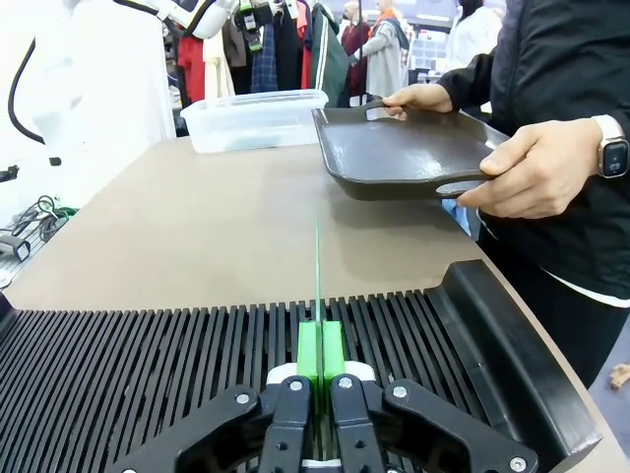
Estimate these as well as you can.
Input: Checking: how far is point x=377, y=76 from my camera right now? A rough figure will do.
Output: 105 in
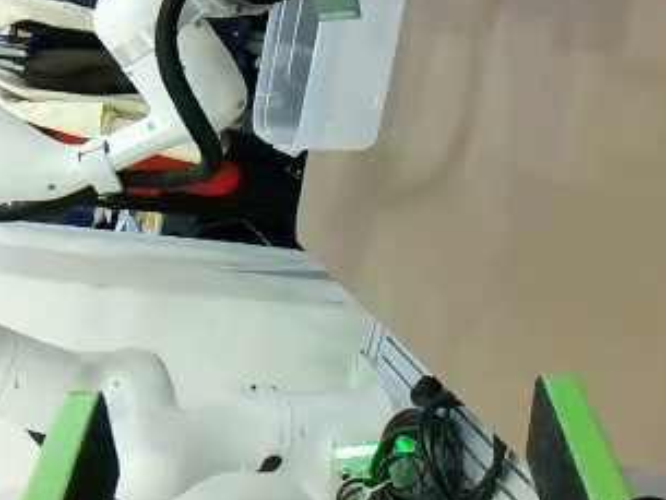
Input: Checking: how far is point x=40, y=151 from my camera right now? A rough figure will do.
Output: 28 in
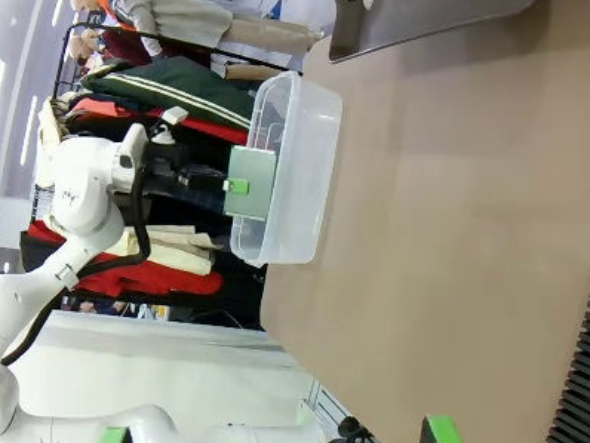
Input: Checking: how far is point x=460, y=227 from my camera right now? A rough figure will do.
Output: 22 in
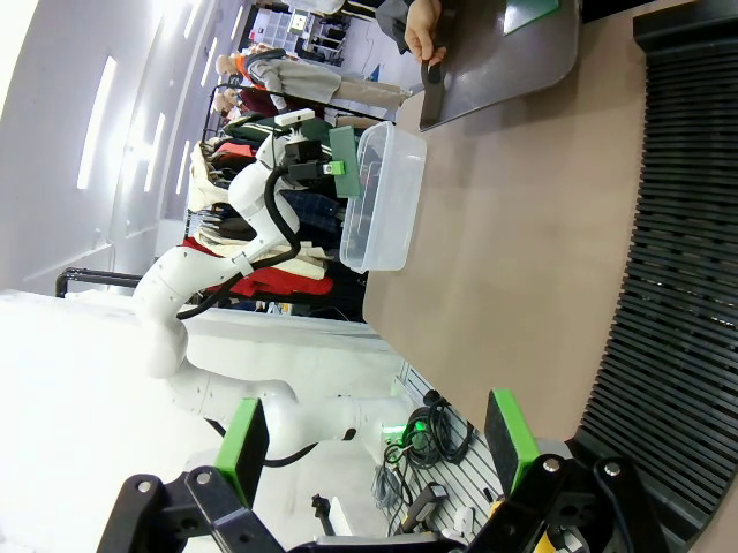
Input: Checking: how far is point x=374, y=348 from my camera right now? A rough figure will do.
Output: 83 in
